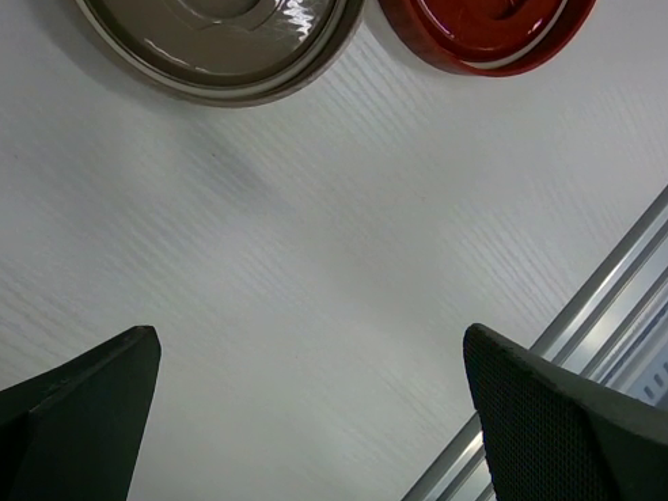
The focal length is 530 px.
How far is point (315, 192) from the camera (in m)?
0.234
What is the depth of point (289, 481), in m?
0.277
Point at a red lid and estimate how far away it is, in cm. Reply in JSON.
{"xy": [478, 8], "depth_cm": 23.0}
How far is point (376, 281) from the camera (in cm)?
26.1
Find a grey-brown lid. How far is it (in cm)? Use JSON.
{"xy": [231, 25], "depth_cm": 19.3}
